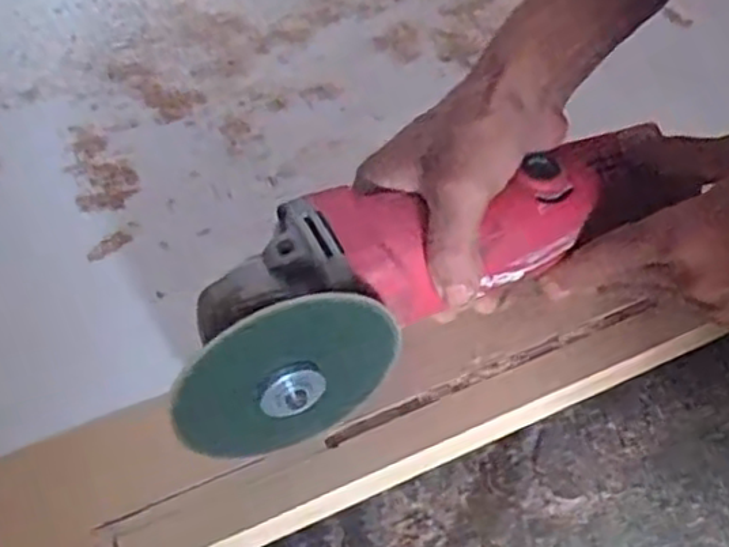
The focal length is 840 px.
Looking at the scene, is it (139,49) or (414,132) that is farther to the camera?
(139,49)

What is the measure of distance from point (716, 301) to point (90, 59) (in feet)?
1.48

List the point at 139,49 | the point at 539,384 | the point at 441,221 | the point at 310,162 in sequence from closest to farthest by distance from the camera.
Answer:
1. the point at 441,221
2. the point at 539,384
3. the point at 310,162
4. the point at 139,49

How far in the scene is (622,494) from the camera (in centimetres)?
41.2

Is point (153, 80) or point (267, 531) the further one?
point (153, 80)

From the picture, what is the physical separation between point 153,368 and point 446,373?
193 millimetres

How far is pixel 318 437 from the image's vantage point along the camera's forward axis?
0.39 meters

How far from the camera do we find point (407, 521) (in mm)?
411

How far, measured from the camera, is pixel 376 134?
550mm

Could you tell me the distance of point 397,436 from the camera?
0.39m

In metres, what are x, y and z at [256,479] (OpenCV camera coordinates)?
(-0.049, 0.093, 0.381)

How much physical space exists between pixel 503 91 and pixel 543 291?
0.379 ft

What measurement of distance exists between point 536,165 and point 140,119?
278 mm

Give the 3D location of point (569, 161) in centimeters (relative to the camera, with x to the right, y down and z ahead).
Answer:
(10.0, -5.5, 41.4)

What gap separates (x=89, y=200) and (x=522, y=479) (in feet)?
0.97

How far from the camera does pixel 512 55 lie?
0.38m

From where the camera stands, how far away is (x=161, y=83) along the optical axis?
57.6cm

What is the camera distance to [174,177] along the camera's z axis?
1.692ft

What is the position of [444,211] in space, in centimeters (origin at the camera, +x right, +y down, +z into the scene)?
(3.4, -2.7, 36.5)

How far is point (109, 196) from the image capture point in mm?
507

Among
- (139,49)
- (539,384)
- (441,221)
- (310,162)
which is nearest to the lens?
(441,221)

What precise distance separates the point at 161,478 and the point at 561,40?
27.0 centimetres

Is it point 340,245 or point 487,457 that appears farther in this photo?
point 487,457
